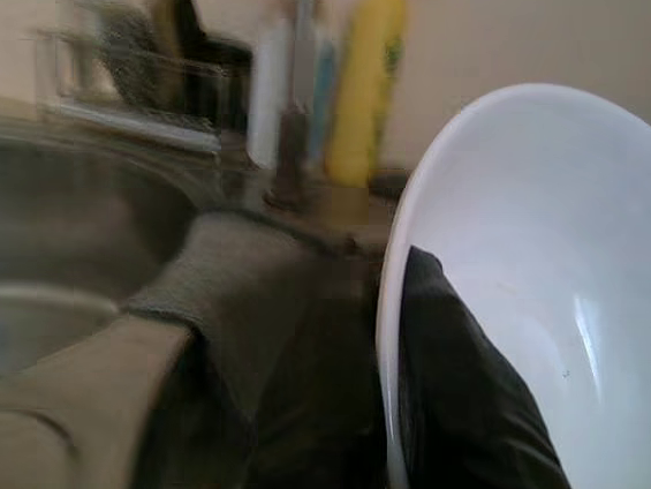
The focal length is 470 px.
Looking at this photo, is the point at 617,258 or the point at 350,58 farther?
the point at 350,58

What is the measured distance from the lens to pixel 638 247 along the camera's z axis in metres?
0.144

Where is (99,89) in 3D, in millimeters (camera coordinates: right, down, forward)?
(-224, -154, 464)

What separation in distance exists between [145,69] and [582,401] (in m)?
0.424

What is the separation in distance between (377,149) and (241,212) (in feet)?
0.512

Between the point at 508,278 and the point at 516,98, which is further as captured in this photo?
the point at 508,278

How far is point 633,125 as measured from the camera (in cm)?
11.9

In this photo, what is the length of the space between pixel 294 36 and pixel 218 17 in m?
0.121

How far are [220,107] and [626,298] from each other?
1.227 feet

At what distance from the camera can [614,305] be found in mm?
149

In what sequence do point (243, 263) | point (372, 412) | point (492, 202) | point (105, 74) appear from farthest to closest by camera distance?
point (105, 74) > point (243, 263) > point (492, 202) > point (372, 412)

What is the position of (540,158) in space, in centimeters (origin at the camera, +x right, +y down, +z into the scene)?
(6.0, -2.4, 12.9)

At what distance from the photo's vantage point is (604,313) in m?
0.150

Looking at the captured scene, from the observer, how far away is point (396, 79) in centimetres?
43.7

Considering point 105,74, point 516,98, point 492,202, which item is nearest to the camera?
point 516,98

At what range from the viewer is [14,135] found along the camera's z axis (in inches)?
17.04

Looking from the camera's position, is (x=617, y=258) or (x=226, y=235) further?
(x=226, y=235)

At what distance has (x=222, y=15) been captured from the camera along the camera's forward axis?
18.24 inches

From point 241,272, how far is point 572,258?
0.567 ft

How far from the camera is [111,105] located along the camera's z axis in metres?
0.454

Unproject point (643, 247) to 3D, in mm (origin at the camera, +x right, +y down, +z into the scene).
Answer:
(99, 1, 143)

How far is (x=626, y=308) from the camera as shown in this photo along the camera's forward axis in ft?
0.487

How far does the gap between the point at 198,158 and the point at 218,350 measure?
255 mm
